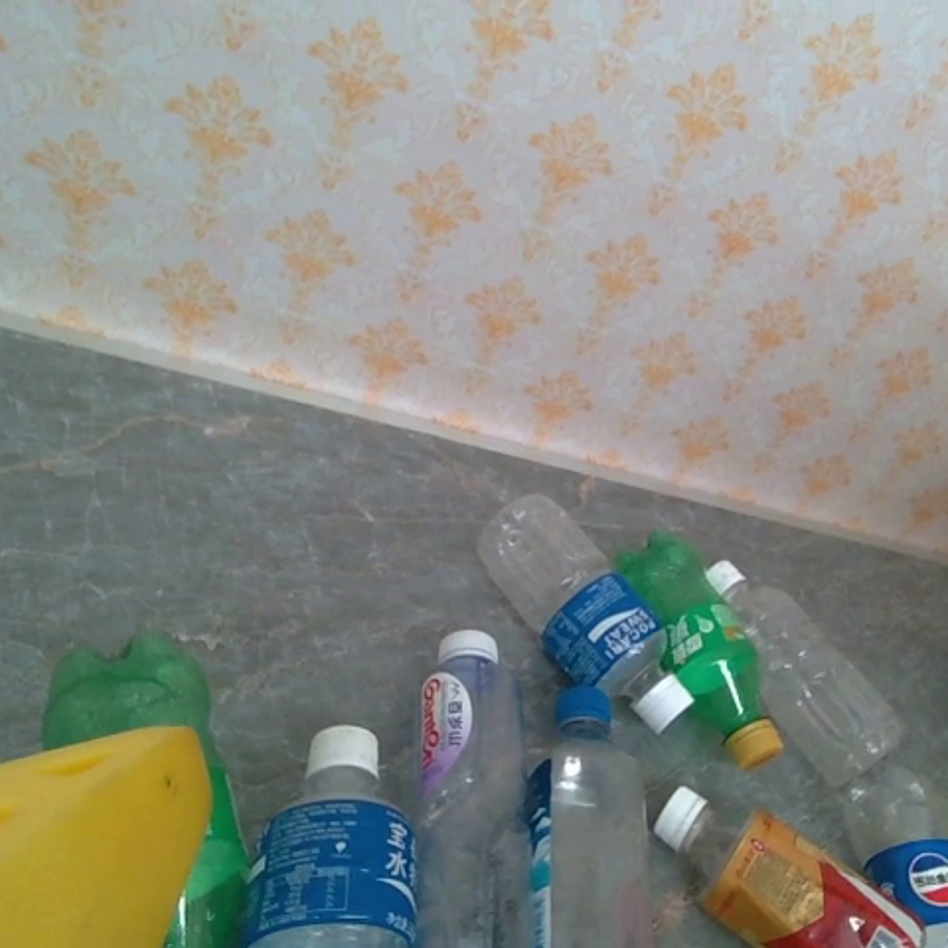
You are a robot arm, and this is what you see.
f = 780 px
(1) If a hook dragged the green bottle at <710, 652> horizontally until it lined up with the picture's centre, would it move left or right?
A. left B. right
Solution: A. left
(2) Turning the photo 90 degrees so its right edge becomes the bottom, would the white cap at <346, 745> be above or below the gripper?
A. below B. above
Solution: B. above
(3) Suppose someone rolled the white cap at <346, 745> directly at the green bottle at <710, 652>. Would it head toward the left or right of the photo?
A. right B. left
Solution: A. right
